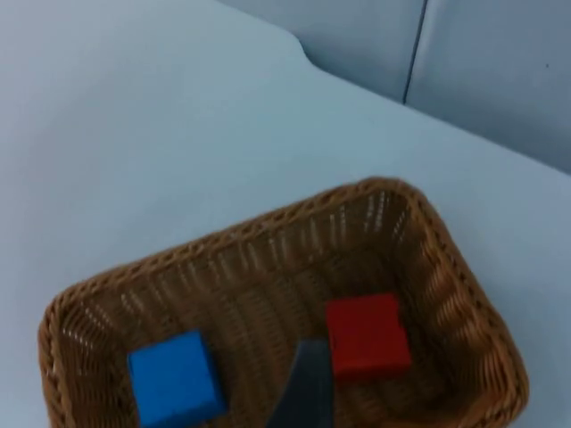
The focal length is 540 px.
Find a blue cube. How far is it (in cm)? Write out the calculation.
Position in the image: (177, 392)
Opposite edges: (134, 395), (214, 371)
Span in the image = √((214 - 134)² + (395 - 371)²) = 84 px
Physical span ≈ 5.2 cm
Depth = focal length · physical span / span in the image = 540 · 5.2 / 84 = 33.4 cm
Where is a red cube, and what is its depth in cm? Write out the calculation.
Position in the image: (368, 334)
Opposite edges: (363, 297), (373, 378)
Span in the image = √((373 - 363)² + (378 - 297)²) = 82 px
Physical span ≈ 5.6 cm
Depth = focal length · physical span / span in the image = 540 · 5.6 / 82 = 36.9 cm
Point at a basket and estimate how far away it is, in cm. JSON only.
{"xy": [252, 284], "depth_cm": 42.8}
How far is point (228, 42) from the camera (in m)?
0.566
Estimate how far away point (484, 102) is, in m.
0.497
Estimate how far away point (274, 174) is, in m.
0.491
